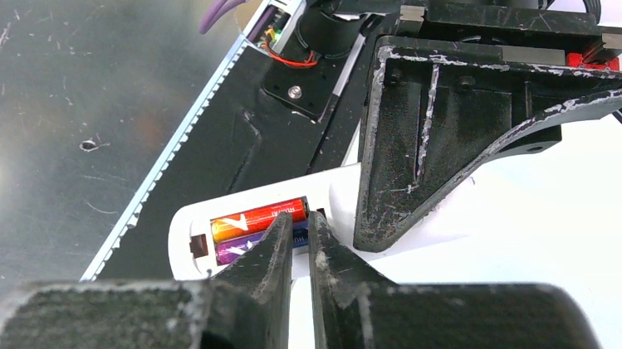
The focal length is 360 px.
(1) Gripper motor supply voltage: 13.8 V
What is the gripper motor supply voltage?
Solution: The gripper motor supply voltage is 13.8 V.
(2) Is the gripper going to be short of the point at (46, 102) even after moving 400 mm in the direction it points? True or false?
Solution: False
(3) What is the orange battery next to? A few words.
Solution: A purple battery
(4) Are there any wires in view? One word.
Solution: Yes
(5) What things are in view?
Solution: Two batteries in a white holder, black gripper parts, a scuffed dark surface, a toothed strip and some wires.
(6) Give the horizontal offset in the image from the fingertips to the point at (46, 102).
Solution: 229 mm to the left
